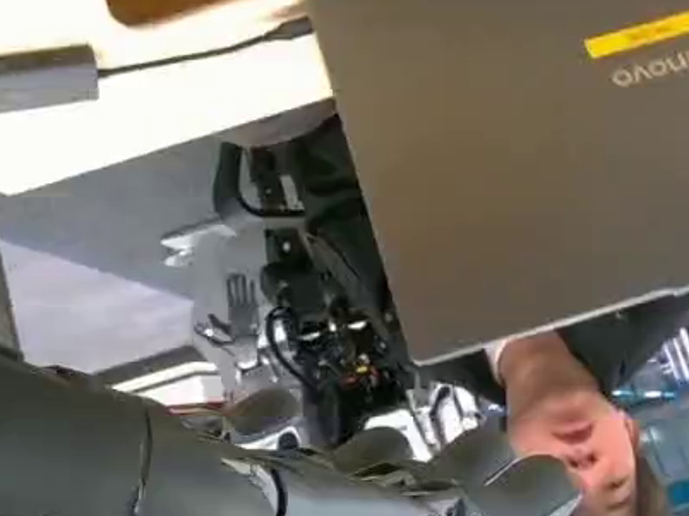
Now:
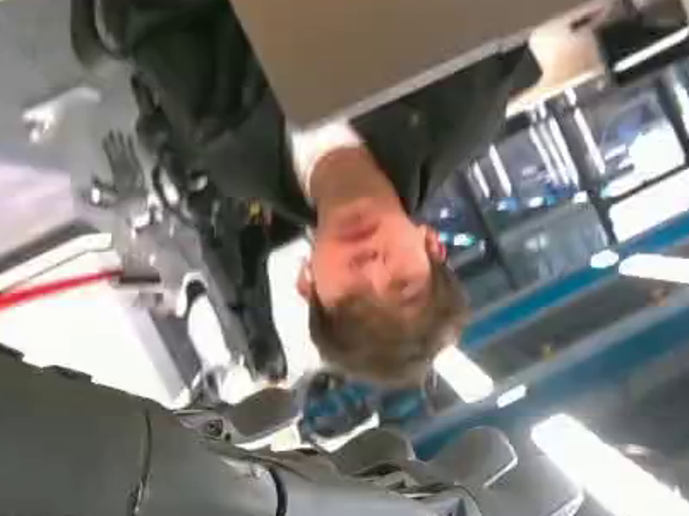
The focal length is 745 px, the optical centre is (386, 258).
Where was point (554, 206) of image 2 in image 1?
[672, 400]
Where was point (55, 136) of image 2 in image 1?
[187, 264]
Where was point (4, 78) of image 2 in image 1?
[152, 206]
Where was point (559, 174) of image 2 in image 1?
[680, 366]
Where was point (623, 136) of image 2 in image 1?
out of view
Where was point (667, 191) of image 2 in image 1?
out of view
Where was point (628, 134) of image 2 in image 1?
out of view
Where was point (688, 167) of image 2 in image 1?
out of view
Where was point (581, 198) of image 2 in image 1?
out of view
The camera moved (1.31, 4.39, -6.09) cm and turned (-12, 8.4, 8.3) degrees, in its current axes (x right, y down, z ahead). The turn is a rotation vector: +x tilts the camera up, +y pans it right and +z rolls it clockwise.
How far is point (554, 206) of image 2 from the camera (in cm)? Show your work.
In image 1: (672, 400)
Lens distortion: small
Without the rotation = (672, 400) rotated by (12, -8.4, -8.3) degrees = (555, 207)
Disparity in x = 555 − 554 = 1 px, too small to triangulate
Depth ≈ 577.7 cm
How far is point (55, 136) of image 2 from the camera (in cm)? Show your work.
In image 1: (187, 264)
Lens distortion: small
Without the rotation = (187, 264) rotated by (12, -8.4, -8.3) degrees = (51, 142)
Disparity in y = 142 − 136 = 6 px, too small to triangulate
Depth ≈ 387.0 cm
